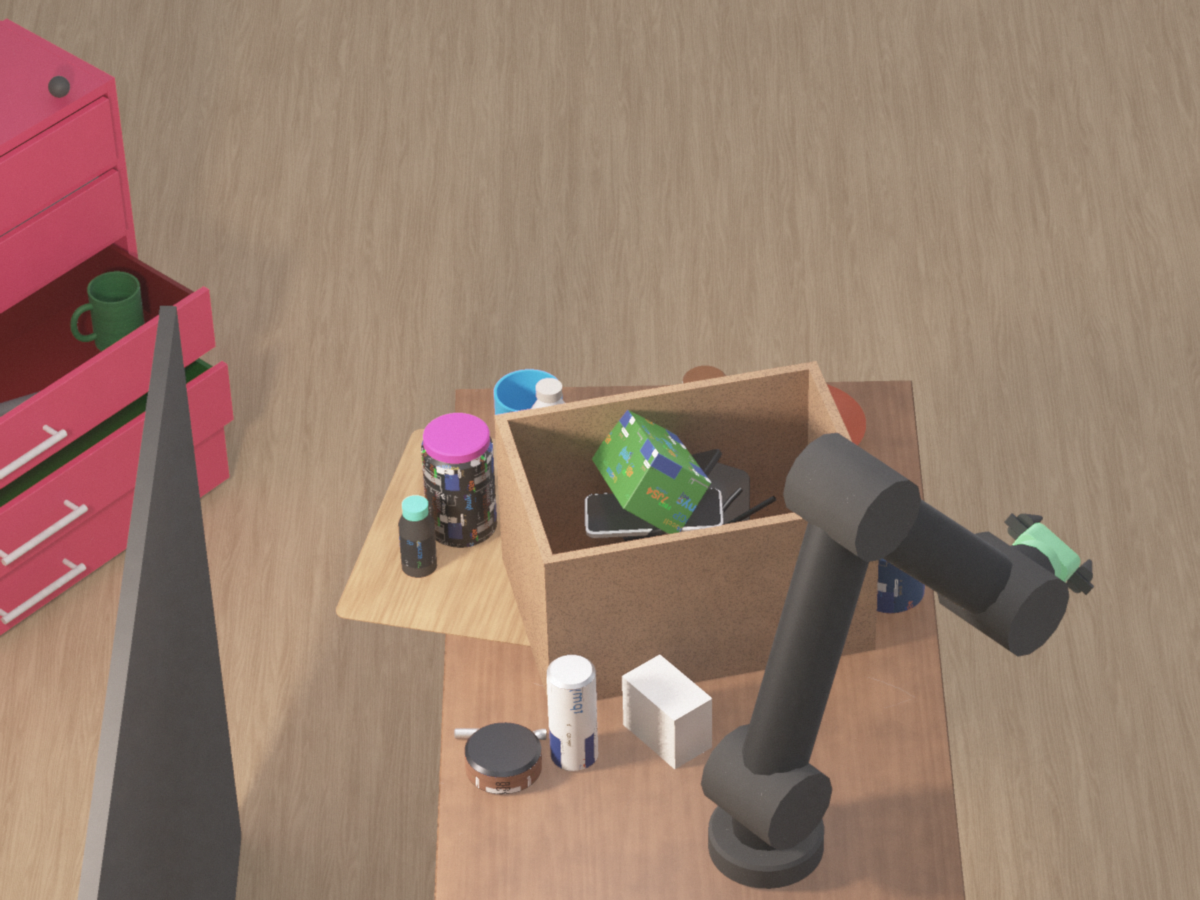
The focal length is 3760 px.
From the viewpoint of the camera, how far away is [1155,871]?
510.7 centimetres

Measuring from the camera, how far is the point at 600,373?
19.510 ft

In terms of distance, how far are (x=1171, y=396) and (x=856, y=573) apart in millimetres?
2131

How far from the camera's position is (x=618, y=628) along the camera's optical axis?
4175 millimetres

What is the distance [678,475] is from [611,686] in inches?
10.41

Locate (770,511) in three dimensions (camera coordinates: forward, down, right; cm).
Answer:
(445.8, 7.3, 20.2)

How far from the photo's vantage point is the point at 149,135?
6467 mm

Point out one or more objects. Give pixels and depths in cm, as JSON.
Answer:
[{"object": "jar", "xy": [459, 479], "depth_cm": 436.2}, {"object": "bottle", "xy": [417, 538], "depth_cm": 436.1}]

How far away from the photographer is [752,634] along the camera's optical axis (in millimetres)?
4229

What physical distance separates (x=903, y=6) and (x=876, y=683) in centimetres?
268.9

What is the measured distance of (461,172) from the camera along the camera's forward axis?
6.364 metres

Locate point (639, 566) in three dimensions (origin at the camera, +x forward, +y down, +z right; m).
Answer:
(4.122, 0.128, 0.043)

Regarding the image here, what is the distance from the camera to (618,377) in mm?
5938

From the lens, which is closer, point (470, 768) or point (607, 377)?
point (470, 768)

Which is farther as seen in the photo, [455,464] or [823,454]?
[455,464]

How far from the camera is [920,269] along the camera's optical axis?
20.114ft

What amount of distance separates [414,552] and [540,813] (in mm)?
414

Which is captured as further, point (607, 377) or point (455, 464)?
point (607, 377)
